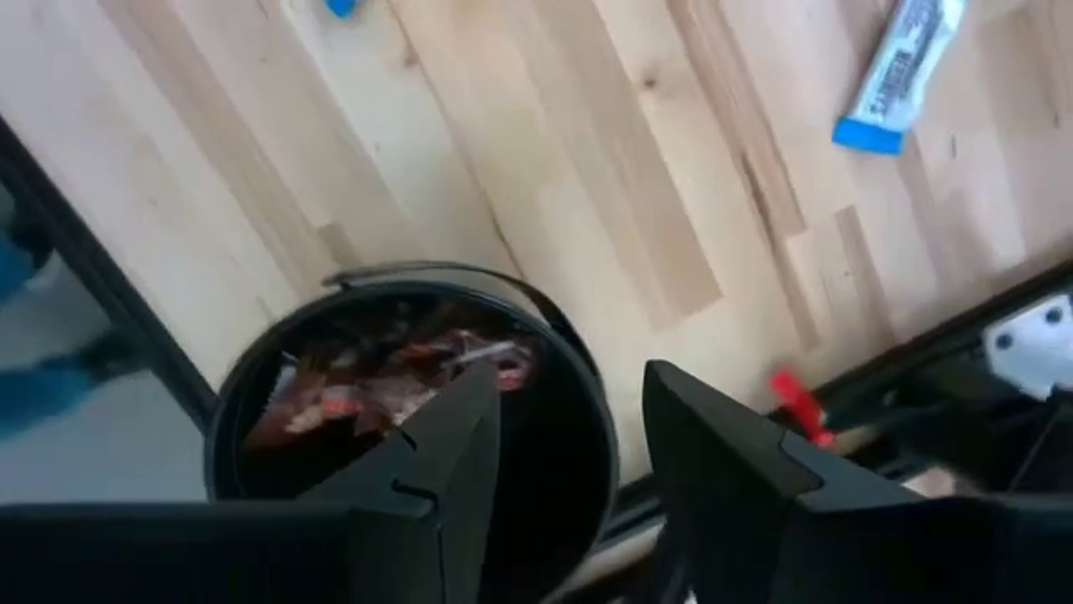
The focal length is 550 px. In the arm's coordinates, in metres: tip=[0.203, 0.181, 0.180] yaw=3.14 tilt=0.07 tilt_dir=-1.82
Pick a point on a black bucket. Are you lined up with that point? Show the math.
Black bucket: pixel (557, 485)
Spot straight below the gripper: (548, 228)
Gap right in the image ≈ 0.001 m
Gap up in the image ≈ -0.098 m
Image right, in the arm's axes = (cos(yaw), sin(yaw)) = (cos(3.14), sin(3.14)) = (-1.000, 0.002)
Image up, in the arm's axes = (-sin(yaw), cos(yaw)) = (-0.002, -1.000)
Move = gap right * image right + gap up * image up = 0.001 * (-1.000, 0.002) + (-0.098) * (-0.002, -1.000) = (-0.001, 0.098) m
Goal = tip + move = (0.203, 0.181) + (-0.001, 0.098) = (0.202, 0.279) m
Distance to move = sqrt((-0.001)^2 + 0.098^2) = 0.098 m
Lined up (within 0.02 m)? 0.098 >= 0.02, so no
